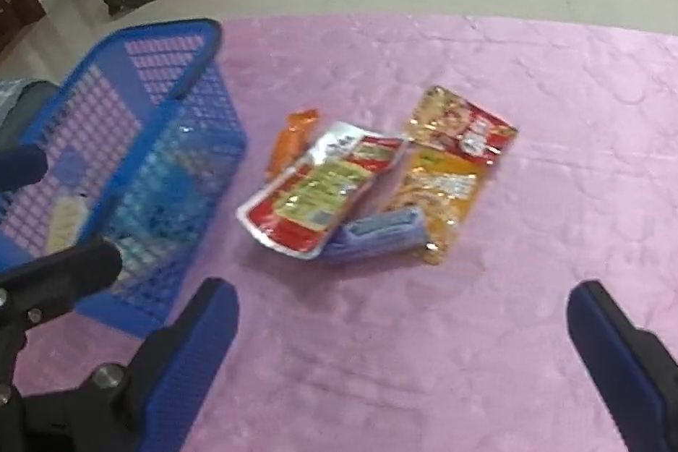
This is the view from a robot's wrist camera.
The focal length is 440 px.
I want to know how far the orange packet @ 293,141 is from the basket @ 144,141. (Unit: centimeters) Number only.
12.9
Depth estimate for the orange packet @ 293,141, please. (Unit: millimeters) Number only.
350
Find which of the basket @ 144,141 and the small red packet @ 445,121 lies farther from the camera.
small red packet
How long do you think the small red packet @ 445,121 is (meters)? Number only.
0.083
